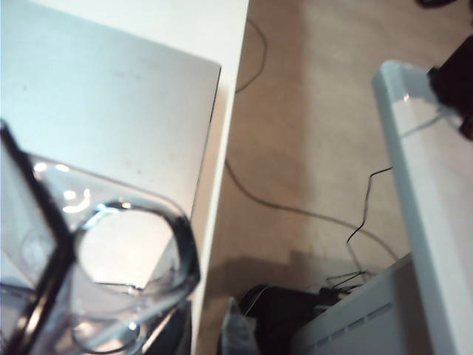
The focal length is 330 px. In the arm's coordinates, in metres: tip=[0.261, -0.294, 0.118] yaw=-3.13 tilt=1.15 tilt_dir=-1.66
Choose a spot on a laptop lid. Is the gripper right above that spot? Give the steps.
Laptop lid: at (111, 95)
Going straight down, the gripper lands at: (185, 353)
Gap right in the image ~ -0.065 m
Gap up in the image ~ 0.145 m
Image right, in the arm's axes = (cos(yaw), sin(yaw)) = (cos(-3.13), sin(-3.13)) = (-1.000, -0.012)
Image up, in the arm's axes = (-sin(yaw), cos(yaw)) = (0.012, -1.000)
Move = gap right * image right + gap up * image up = -0.065 * (-1.000, -0.012) + 0.145 * (0.012, -1.000) = (0.067, -0.144) m
Goal = tip + move = (0.261, -0.294) + (0.067, -0.144) = (0.328, -0.438) m
Distance to move = sqrt(0.067**2 + (-0.144)**2) = 0.159 m
Lined up (within 0.02 m)? 0.159 >= 0.02, so no
